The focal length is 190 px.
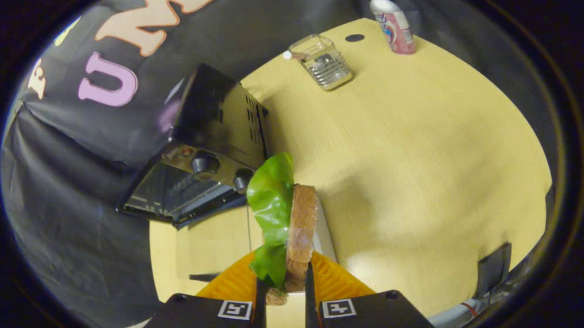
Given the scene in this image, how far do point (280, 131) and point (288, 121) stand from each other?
0.029 m

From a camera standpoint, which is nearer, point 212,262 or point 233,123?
point 233,123

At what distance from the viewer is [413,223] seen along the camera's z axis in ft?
0.675

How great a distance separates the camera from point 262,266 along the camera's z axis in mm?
98

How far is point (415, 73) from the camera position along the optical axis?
27.7 cm

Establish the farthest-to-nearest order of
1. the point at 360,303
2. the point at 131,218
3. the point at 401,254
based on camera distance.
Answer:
1. the point at 131,218
2. the point at 401,254
3. the point at 360,303

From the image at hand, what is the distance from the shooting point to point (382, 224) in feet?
0.742

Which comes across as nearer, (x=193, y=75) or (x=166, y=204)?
(x=193, y=75)

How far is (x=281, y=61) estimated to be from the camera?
517 mm

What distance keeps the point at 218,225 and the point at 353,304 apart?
14.42 inches

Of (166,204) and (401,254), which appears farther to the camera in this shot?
(166,204)

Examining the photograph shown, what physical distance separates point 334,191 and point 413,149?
142mm

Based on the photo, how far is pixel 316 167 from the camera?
12.17 inches

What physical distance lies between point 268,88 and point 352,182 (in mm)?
364

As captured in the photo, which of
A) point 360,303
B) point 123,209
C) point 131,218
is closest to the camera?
point 360,303

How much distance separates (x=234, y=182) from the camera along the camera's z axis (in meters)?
0.272

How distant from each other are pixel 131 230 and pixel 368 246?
105.7 centimetres

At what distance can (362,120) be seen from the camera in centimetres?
30.0

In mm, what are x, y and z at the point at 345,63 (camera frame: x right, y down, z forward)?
(103, -223, 310)

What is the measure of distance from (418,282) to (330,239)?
154mm

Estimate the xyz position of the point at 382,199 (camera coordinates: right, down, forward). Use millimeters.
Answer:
(126, 54, 240)

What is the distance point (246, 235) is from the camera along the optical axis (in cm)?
32.3

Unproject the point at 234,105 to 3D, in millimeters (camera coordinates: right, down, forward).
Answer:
(-96, -115, 301)
